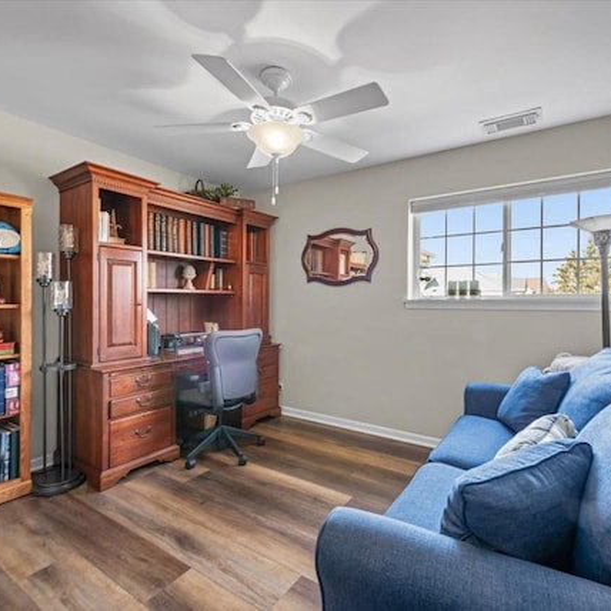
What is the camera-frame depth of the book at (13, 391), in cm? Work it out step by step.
Edge pixels: (12, 362), (12, 414)
Actual size across the view ≈ 31.3 cm
Size in the image = 414 - 362 = 52 px
Focal length ≈ 370 px
Distance from the camera = focal length × actual size / size in the image = 370 × 31.3 / 52 = 222.7 cm
